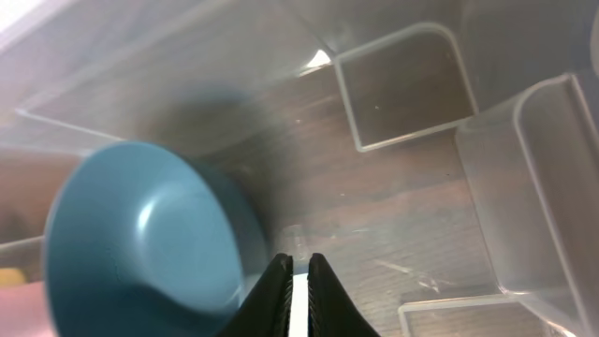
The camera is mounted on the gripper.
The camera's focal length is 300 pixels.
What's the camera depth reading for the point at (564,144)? Roughly 165 mm.
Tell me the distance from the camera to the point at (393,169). Roughly 197 mm.
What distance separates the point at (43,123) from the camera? Roughly 197 mm.
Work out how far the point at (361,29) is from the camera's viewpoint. Roughly 201 mm.
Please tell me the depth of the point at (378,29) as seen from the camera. Roughly 201 mm.
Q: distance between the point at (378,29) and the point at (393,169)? Roughly 94 mm.
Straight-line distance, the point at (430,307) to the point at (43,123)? Roughly 274 mm.
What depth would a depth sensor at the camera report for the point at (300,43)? Roughly 200 mm.
